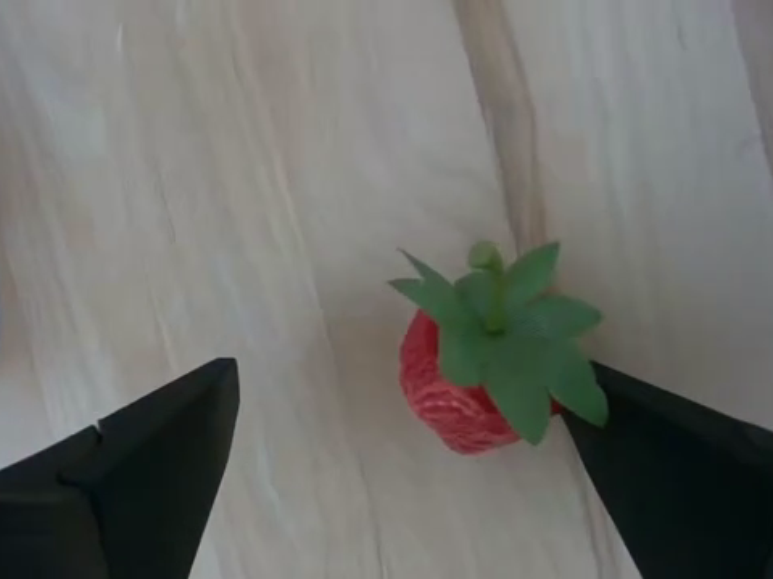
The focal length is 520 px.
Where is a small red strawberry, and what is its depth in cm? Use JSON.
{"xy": [493, 361], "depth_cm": 8.0}
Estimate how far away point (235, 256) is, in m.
0.108
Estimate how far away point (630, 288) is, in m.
0.086
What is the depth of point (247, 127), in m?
0.104
